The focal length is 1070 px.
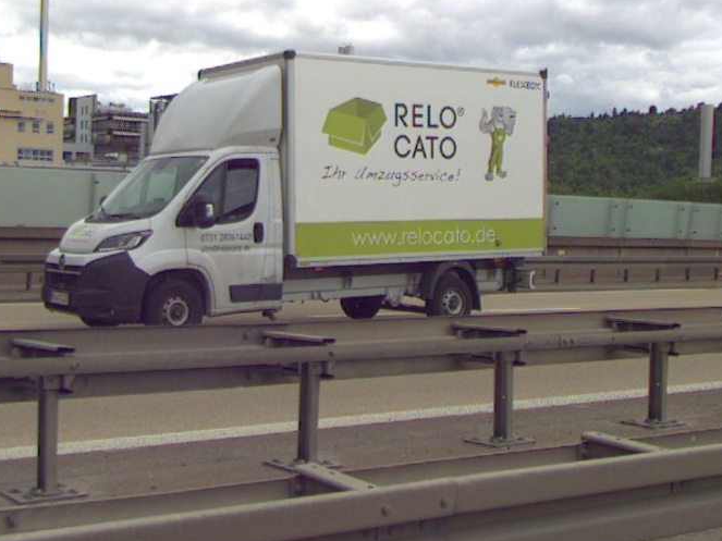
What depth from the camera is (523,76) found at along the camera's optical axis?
14.6 meters

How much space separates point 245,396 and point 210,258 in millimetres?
4487

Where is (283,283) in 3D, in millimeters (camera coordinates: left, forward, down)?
(923, 12487, 139)

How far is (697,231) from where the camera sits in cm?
3183

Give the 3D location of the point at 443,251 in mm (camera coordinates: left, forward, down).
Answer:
(-1023, 13835, -230)

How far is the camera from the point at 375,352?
578 cm

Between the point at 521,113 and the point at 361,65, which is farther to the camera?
the point at 521,113

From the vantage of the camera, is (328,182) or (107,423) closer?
(107,423)

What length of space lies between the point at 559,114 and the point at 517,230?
67.4 inches

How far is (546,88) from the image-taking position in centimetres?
1493

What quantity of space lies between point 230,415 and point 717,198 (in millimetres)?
28101

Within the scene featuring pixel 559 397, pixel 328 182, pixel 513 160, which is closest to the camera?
pixel 559 397

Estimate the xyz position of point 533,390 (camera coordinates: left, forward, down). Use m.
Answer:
(-1.26, 8.22, 0.85)

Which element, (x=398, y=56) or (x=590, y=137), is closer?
(x=398, y=56)

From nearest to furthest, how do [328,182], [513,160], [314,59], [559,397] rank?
[559,397] → [328,182] → [314,59] → [513,160]

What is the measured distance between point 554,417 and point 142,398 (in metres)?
2.69

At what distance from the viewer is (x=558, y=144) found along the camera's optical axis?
1515cm

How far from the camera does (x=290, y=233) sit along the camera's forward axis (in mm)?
12407

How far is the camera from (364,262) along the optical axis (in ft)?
44.4

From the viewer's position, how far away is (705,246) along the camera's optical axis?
29857 millimetres

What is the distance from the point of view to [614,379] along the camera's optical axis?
29.3 feet

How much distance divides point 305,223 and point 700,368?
15.4 feet

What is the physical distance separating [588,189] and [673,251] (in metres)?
14.3
